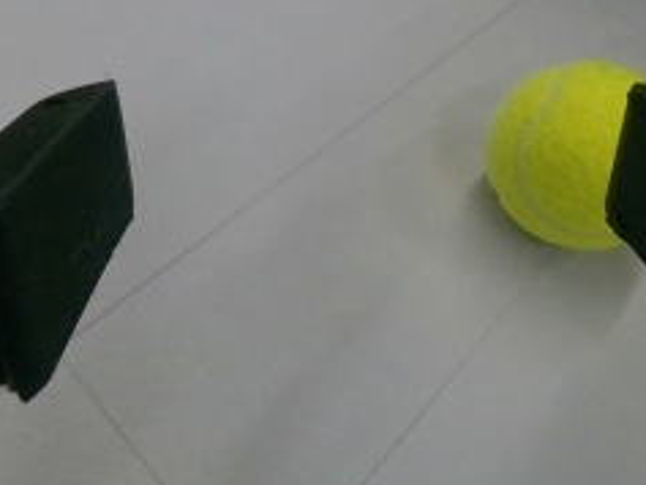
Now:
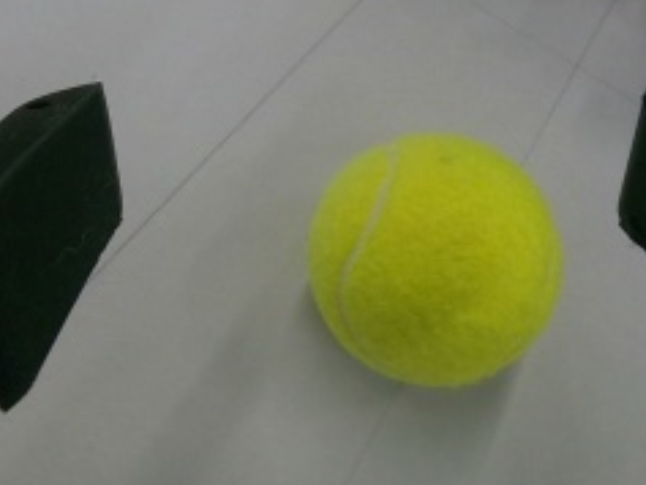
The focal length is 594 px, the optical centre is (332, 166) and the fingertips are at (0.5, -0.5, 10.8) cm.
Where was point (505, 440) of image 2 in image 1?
[632, 318]
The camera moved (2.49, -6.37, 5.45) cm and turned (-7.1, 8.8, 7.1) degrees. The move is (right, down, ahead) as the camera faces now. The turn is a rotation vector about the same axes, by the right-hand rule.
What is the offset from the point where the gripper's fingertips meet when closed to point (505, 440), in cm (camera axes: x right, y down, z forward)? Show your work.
Match in image 1: (632, 318)
Lens distortion: small
With the camera's turn undone = (632, 318) rotated by (7.1, -8.8, -7.1) degrees = (531, 205)
Disparity in y = 205 − 440 = -235 px
Pixels from centre = 205 − 166 = 39 px
Depth = (focal length × move down − pixels from centre × move ahead) ÷ disparity = (594 × (-6.37) − 39 × 5.45) ÷ (-235) = (-3783.78 − 212.55) ÷ (-235) = -3996.33 ÷ (-235) = 17.0 cm
Right of the camera = (x − centre x) × depth ÷ focal length = (505 − 332) × 17.0 ÷ 594 = 5.0 cm
Down from the camera = (y − centre y) × depth ÷ focal length = (440 − 166) × 17.0 ÷ 594 = 7.8 cm
Offset = (right, down, depth) − fingertips = (5.0, 7.8, 17.0) − (0.5, -0.5, 10.8) = (4.5, 8.3, 6.2) cm
If I closed now, would that point be between the fingertips? no
